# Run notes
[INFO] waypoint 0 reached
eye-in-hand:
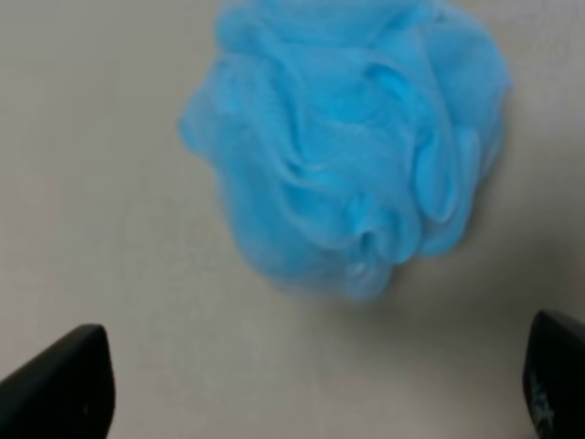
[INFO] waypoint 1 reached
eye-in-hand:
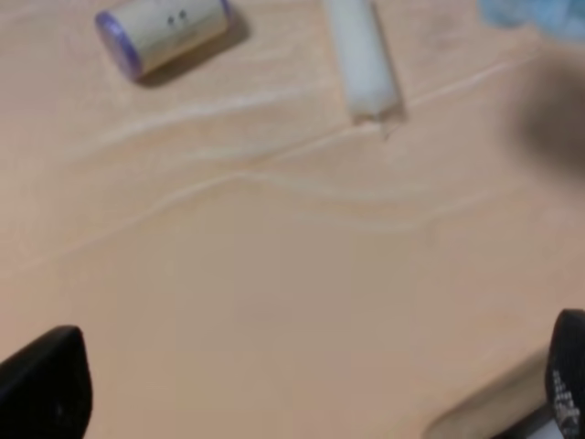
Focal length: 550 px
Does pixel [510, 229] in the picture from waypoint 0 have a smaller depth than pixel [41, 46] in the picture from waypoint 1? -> yes
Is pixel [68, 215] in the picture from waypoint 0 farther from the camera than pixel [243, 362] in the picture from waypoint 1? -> no
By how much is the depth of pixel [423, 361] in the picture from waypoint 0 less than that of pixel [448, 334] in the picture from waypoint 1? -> 13.1 centimeters
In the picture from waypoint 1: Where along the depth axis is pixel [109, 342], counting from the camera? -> 44.7 centimeters
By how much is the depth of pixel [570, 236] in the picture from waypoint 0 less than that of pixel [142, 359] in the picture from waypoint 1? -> 8.9 centimeters
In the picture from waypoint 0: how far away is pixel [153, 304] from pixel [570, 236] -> 26.2 centimeters
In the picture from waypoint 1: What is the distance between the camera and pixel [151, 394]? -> 42.8 centimeters
